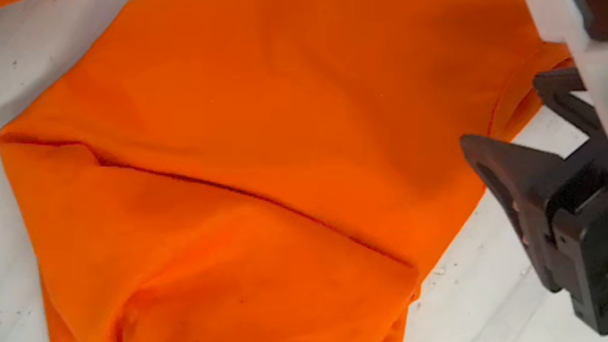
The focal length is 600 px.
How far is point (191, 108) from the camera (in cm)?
35.5
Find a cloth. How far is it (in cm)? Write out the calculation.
Position in the image: (244, 181)
Opposite edges: (65, 76), (444, 248)
Size in pixels = √((444 − 65)² + (248 − 76)²) = 416 px
Physical size ≈ 24.8 cm
Depth = focal length × physical size ÷ size in pixels = 600 × 24.8 ÷ 416 = 35.8 cm
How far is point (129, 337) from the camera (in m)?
0.308
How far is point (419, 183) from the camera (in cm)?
37.6
